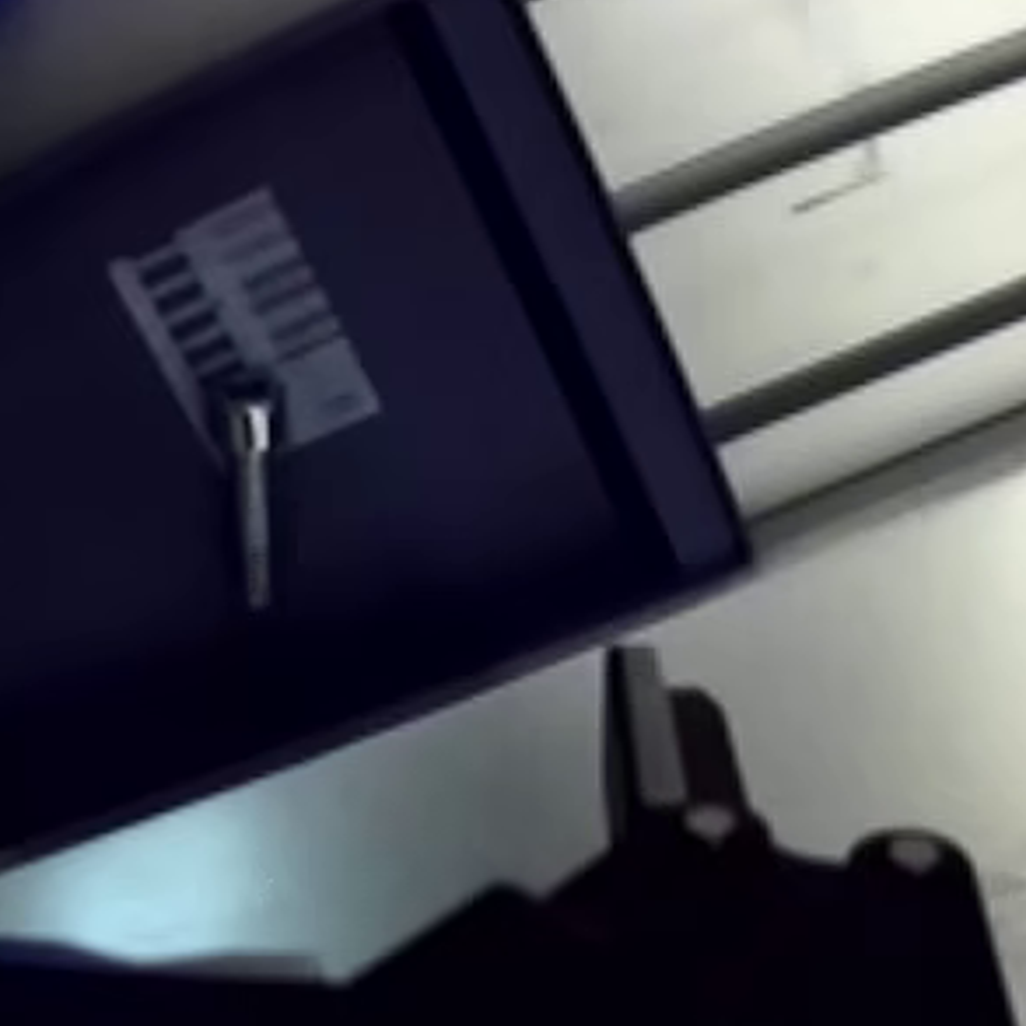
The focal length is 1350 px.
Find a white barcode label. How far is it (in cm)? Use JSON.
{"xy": [222, 295], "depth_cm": 25.1}
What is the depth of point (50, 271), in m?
0.247
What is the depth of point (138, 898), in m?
0.320
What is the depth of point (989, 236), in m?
0.258
